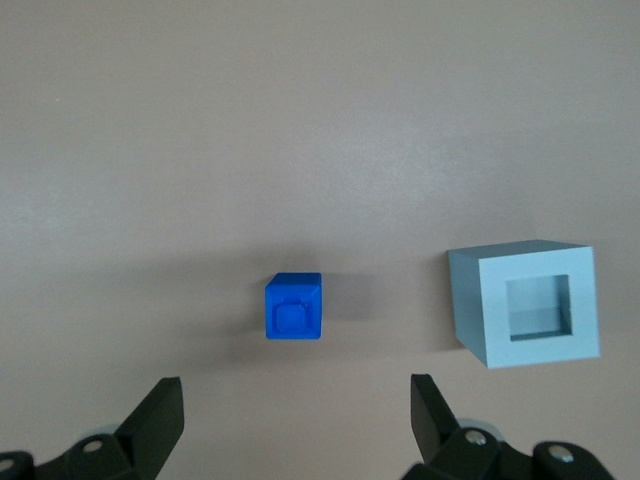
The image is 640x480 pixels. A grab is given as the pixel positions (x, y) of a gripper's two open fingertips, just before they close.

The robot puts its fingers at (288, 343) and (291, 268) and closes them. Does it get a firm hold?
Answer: Yes

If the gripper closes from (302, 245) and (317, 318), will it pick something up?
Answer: No

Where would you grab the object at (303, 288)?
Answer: [[256, 306], [333, 306]]

